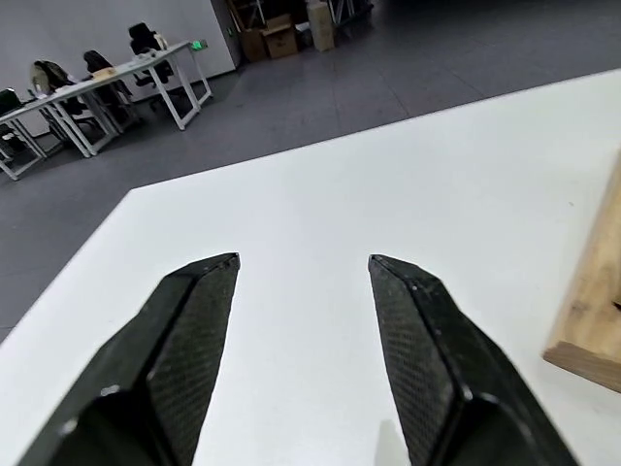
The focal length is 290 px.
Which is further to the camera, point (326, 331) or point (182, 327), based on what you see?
point (326, 331)

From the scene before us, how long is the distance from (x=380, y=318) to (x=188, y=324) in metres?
0.05

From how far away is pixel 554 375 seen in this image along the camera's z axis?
148mm

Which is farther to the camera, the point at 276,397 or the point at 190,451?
the point at 276,397

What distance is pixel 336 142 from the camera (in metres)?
0.43

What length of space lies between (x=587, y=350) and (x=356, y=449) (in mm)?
122

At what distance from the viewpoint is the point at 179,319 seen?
0.06 meters

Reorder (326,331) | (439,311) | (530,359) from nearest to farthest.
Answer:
(439,311)
(530,359)
(326,331)

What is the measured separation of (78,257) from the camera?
1.293 ft

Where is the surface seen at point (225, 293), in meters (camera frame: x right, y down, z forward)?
(-0.026, 0.014, 0.090)

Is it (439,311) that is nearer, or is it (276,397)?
(439,311)

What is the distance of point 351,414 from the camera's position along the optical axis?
17.2cm

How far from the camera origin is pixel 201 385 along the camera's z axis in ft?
0.23

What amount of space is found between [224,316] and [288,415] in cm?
12.5

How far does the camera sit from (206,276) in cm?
7.4

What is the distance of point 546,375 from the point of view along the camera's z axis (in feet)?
0.49

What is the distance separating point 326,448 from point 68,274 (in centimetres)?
38.5

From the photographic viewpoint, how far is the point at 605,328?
0.462ft

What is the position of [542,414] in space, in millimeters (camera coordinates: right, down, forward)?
(43, 30, 54)

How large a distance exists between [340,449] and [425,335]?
0.453ft

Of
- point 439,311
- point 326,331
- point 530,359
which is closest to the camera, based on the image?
point 439,311

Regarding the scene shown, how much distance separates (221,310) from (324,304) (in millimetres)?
156

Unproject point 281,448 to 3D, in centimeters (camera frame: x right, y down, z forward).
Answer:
(-1.6, 11.6, 17.1)
